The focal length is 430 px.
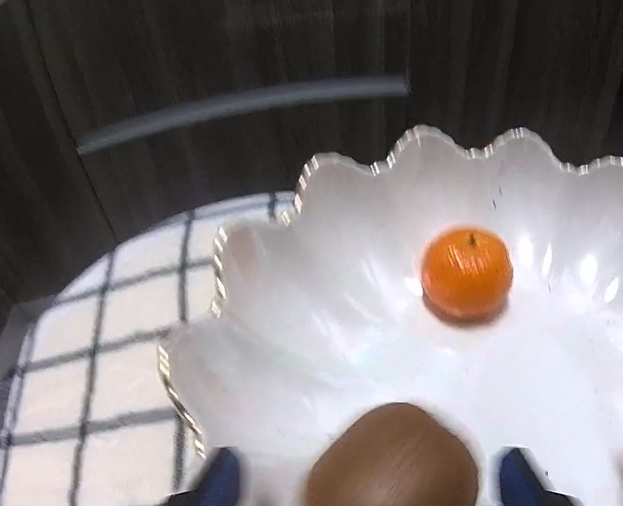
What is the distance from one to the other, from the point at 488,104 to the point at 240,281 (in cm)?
67.2

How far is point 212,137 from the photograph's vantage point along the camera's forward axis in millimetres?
705

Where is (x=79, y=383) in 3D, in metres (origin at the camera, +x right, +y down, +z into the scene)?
(-0.141, 0.069, 0.218)

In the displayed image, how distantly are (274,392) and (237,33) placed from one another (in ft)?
1.956

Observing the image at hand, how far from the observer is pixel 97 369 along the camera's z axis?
22.4cm

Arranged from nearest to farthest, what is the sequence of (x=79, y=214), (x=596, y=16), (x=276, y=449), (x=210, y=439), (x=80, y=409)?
1. (x=210, y=439)
2. (x=276, y=449)
3. (x=80, y=409)
4. (x=596, y=16)
5. (x=79, y=214)

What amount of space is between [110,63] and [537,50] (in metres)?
0.703

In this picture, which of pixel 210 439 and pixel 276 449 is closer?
pixel 210 439

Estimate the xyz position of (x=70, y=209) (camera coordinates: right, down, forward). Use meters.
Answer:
(-0.485, -0.111, 0.758)

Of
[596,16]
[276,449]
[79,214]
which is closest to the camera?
[276,449]

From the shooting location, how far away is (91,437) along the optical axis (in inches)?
7.50

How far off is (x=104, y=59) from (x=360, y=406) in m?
0.675

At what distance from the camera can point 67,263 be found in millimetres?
844

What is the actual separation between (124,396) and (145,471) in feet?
0.159

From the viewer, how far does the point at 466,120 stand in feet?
2.327

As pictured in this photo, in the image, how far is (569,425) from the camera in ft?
0.513

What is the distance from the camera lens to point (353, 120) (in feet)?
2.316

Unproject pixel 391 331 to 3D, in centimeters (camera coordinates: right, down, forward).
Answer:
(4.0, 4.0, 20.9)

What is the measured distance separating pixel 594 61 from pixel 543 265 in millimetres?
652

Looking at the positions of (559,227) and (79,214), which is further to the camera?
(79,214)

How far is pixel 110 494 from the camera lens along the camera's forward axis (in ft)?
0.542

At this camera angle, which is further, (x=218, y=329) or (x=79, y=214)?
(x=79, y=214)

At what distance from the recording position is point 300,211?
8.18 inches
